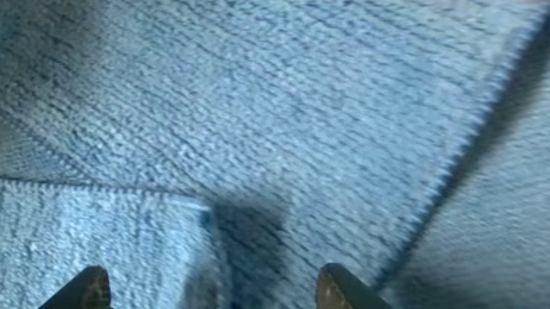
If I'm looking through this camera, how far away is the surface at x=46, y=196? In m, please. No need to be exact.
About 0.13 meters.

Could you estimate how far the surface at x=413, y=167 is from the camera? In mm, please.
Its depth is about 120 millimeters.

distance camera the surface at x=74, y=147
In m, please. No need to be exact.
Maybe 0.13 meters.

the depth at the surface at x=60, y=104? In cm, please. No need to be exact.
Close to 14 centimeters.

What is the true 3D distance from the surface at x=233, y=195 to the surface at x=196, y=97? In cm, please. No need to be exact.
3 centimeters or so.

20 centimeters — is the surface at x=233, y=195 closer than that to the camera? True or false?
true

